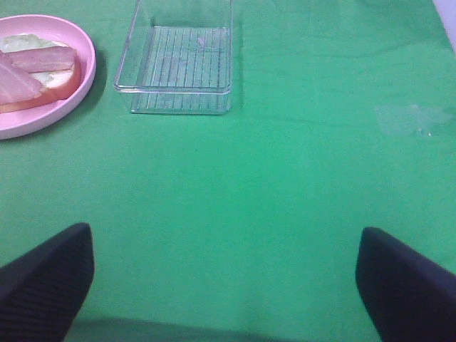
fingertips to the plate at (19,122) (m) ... 0.39
